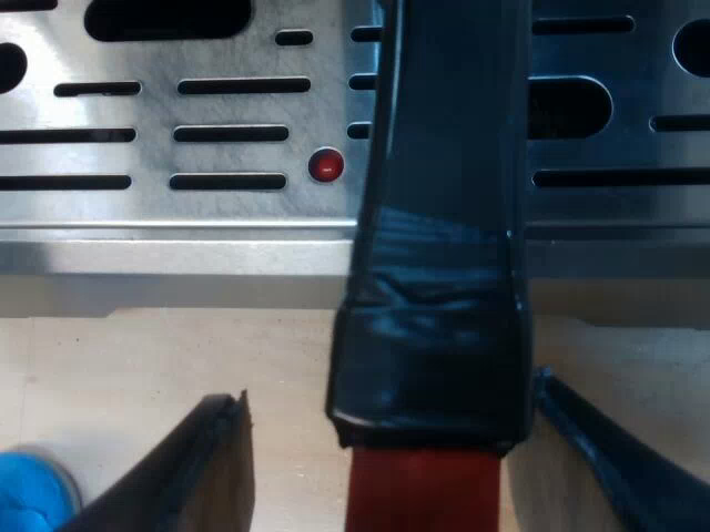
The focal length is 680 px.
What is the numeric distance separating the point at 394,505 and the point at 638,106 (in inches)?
6.10

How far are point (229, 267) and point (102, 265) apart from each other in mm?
40

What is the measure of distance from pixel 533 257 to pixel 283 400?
0.355 ft

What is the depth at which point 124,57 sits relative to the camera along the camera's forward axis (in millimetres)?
220

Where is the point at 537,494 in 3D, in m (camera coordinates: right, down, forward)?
(0.028, 0.035, 0.110)

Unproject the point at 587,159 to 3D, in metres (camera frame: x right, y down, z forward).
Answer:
(0.064, -0.034, 0.196)

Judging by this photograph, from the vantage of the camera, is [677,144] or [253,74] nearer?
[677,144]

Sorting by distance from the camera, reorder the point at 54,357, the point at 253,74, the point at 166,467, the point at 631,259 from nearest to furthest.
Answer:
the point at 166,467, the point at 631,259, the point at 253,74, the point at 54,357

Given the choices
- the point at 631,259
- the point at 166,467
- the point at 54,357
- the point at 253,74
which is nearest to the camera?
the point at 166,467

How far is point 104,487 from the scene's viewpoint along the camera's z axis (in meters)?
0.252

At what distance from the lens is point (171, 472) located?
0.295 ft

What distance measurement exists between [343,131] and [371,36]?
0.105ft

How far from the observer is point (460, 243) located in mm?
87

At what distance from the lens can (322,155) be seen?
206mm

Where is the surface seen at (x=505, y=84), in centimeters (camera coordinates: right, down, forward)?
(1.9, -2.6, 9.3)

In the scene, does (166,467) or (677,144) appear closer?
(166,467)

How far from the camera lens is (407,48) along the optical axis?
96 millimetres

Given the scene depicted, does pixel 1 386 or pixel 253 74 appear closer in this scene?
pixel 253 74

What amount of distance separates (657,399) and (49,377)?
0.731 feet

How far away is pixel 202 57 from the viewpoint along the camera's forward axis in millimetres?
217

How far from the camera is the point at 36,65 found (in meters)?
0.223

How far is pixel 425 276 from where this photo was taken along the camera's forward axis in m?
0.087
